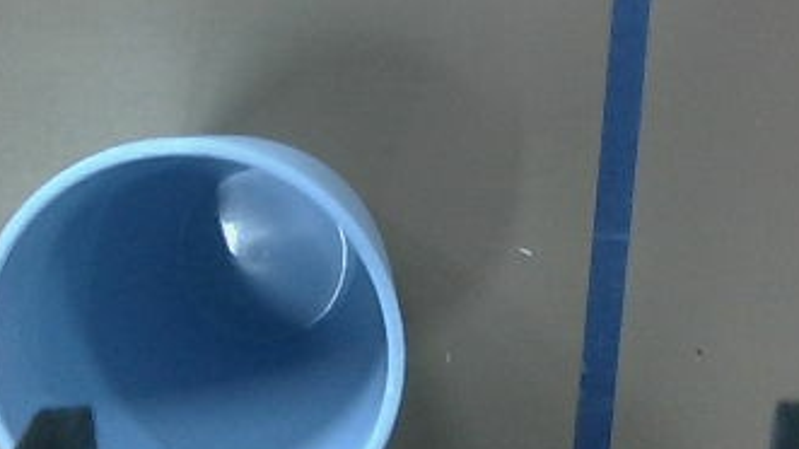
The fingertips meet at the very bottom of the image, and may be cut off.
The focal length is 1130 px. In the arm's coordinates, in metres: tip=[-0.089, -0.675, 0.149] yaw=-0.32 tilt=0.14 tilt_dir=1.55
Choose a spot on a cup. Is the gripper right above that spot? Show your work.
Cup: pixel (194, 288)
Going straight down, the gripper lands at: (429, 270)
Error right in the picture ≈ -0.063 m
Error up in the picture ≈ -0.004 m
Picture right, in the arm's axes = (cos(yaw), sin(yaw)) = (cos(-0.32), sin(-0.32)) = (0.949, -0.315)
Picture up, in the arm's axes = (-sin(yaw), cos(yaw)) = (0.315, 0.949)
Move = error right · picture right + error up · picture up = -0.063 · (0.949, -0.315) + (-0.004) · (0.315, 0.949) = (-0.061, 0.016) m
New position = tip + move = (-0.089, -0.675) + (-0.061, 0.016) = (-0.150, -0.659) m
Length of the move = √((-0.061)² + 0.016²) = 0.063 m
Lined up (within 0.02 m)? 0.063 ≥ 0.02, so no
